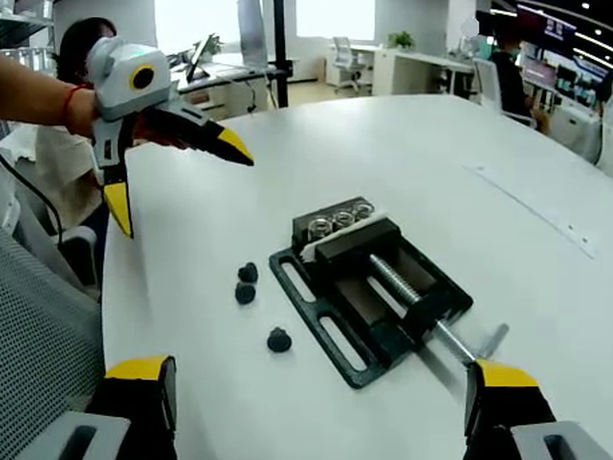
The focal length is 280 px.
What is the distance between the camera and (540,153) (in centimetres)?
55.3

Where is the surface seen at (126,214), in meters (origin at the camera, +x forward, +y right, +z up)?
(0.200, -0.149, 0.012)

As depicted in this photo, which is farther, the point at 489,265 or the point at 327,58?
the point at 327,58

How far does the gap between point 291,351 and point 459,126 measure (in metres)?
0.71

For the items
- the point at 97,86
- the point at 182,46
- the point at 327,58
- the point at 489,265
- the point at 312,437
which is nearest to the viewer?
the point at 312,437

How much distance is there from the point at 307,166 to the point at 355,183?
3.47 inches

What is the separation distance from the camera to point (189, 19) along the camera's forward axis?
3.00 metres

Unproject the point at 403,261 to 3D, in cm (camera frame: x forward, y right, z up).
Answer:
(24.5, 8.8, -2.9)

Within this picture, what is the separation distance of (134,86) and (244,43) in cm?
74.6

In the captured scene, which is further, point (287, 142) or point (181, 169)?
point (287, 142)

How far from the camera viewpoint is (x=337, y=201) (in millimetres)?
362

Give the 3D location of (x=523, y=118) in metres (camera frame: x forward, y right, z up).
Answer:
(1.530, 1.617, 0.834)

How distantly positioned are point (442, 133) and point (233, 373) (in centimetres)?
64.1

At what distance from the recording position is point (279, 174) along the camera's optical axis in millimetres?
420

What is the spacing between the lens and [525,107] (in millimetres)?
1554

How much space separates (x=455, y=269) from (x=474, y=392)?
231 mm

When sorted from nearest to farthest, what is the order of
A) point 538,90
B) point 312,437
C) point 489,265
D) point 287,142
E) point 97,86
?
point 312,437 < point 97,86 < point 489,265 < point 287,142 < point 538,90

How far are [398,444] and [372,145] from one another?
1.576 feet

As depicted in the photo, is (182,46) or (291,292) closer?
(291,292)

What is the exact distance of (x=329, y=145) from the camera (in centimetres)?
50.6

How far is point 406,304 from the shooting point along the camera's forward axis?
0.664 ft

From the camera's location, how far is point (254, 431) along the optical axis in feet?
0.51

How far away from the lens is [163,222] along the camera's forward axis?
0.34 m
